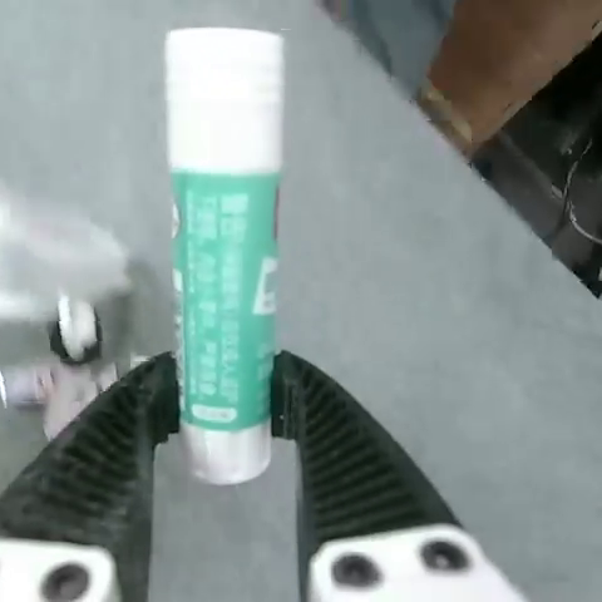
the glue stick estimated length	9.4 cm
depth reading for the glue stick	11.3 cm
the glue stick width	2.1 cm
